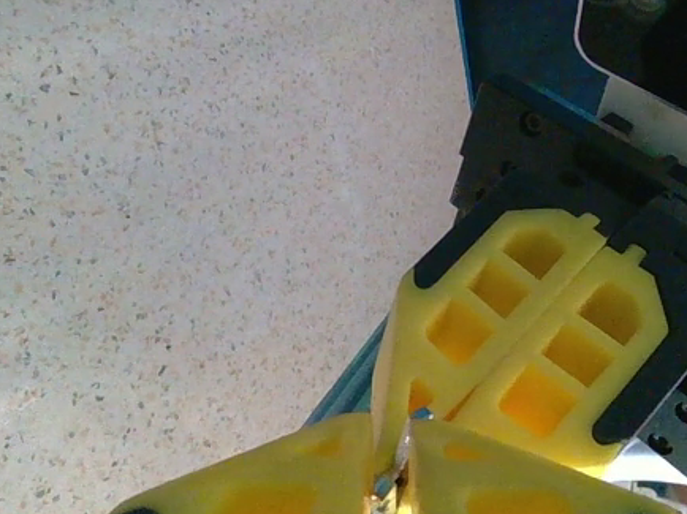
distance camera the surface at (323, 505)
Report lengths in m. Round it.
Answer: I'd say 0.07 metres.
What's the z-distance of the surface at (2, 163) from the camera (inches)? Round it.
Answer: 9 inches from the camera.
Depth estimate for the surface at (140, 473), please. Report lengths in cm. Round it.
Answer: Looks like 28 centimetres.
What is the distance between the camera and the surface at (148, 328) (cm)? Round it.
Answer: It's 28 centimetres away.
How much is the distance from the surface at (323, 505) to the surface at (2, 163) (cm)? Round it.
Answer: It comes to 20 centimetres.
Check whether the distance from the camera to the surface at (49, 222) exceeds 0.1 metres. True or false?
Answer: True.
